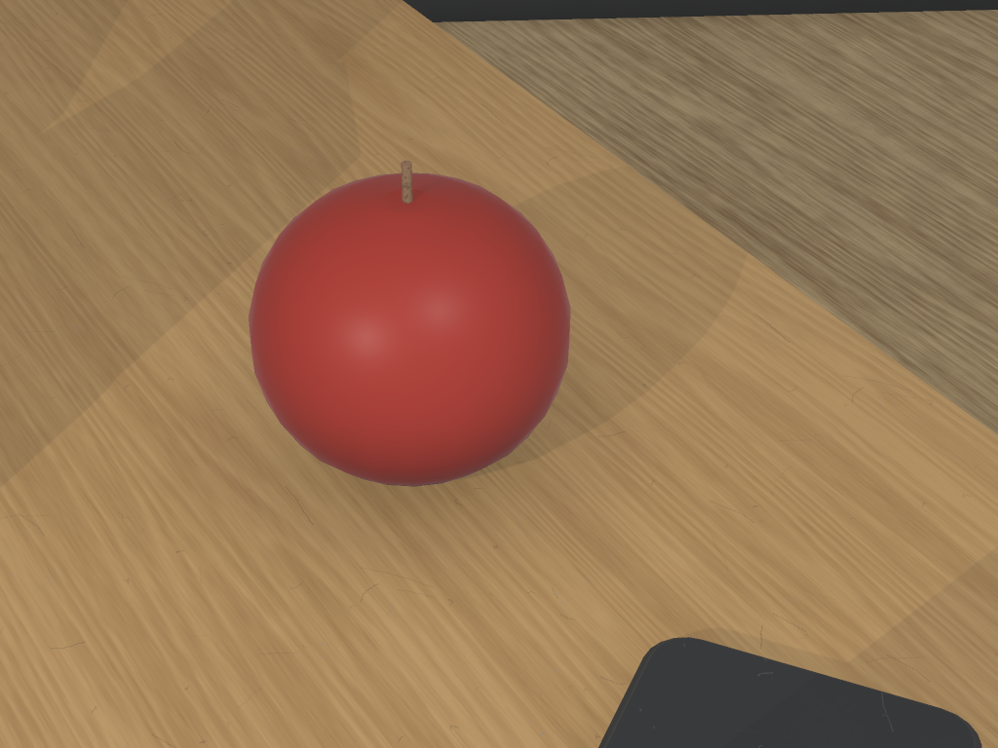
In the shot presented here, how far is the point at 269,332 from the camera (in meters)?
0.436

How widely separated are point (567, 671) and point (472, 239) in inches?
4.02

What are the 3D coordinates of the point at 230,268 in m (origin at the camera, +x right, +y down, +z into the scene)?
(-0.080, -0.032, 0.549)

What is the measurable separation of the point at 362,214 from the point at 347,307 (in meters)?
0.026

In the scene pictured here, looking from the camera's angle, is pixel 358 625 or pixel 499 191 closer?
pixel 358 625

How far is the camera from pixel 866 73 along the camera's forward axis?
2.722 meters

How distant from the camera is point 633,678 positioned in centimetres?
40.3

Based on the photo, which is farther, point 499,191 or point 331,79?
point 331,79

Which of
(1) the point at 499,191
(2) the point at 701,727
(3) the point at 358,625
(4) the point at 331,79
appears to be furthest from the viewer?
(4) the point at 331,79

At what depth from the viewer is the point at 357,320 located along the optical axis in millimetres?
421

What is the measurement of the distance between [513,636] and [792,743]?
0.234 feet

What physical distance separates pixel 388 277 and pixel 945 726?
0.516ft

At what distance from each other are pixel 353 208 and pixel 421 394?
0.161 feet

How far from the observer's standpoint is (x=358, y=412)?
16.80 inches

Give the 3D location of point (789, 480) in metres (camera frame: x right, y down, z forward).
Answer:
(0.074, 0.027, 0.470)

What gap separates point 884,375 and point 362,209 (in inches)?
6.32

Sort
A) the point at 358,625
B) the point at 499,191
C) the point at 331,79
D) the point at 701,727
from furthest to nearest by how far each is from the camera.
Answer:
1. the point at 331,79
2. the point at 499,191
3. the point at 358,625
4. the point at 701,727

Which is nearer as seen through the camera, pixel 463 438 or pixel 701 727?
pixel 701 727

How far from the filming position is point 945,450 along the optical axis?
48.0cm

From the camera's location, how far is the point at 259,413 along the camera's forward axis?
491mm

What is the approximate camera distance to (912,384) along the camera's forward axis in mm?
504

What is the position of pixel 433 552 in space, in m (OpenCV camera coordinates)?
(-0.016, 0.043, 0.446)

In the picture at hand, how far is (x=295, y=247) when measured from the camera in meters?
0.436
